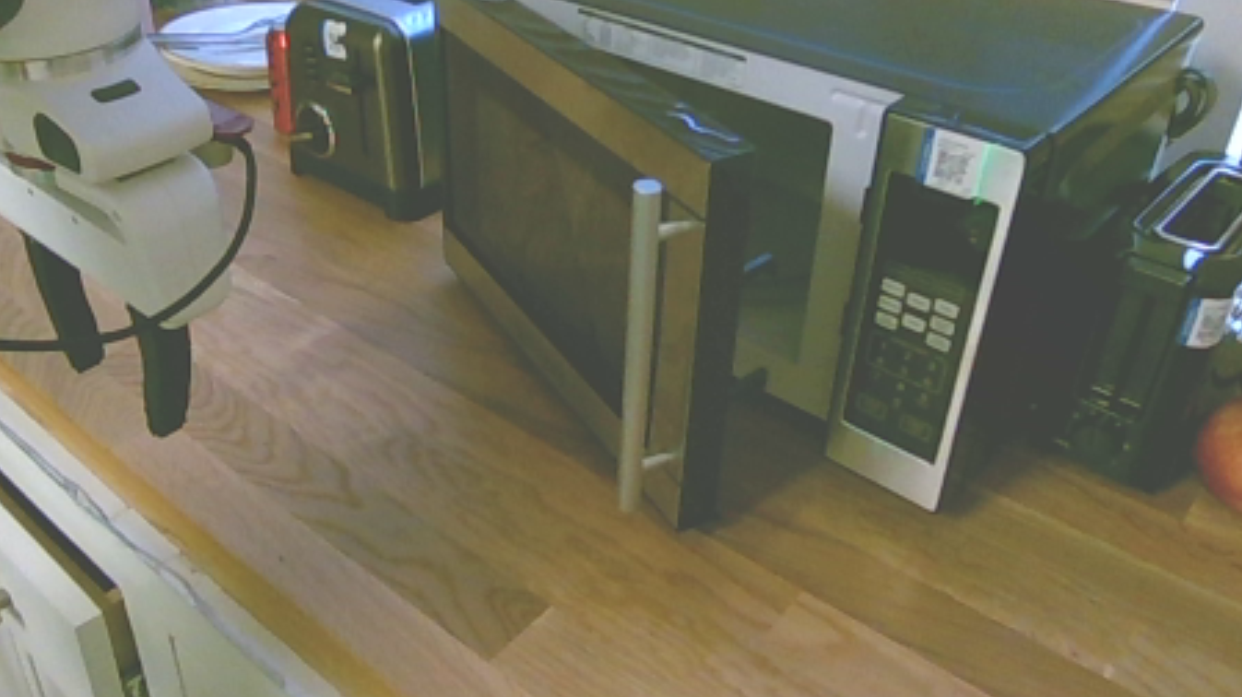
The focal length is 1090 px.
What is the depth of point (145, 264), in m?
0.493
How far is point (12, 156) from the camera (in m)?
0.525
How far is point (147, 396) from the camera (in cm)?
58.1
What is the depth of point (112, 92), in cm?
49.1
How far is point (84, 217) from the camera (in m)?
0.529
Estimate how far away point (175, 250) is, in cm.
49.8
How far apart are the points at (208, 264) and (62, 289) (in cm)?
15.5
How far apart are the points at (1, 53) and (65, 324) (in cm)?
19.5
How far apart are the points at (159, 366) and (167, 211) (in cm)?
11.3
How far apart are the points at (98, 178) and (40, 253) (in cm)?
16.2
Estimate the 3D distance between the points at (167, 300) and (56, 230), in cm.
9.9
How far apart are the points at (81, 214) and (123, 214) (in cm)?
6.1
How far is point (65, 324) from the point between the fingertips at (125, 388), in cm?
5.1
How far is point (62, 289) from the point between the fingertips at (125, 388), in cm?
6.7
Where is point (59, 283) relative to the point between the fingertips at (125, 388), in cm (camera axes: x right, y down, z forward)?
-3.3, -6.1, -1.1
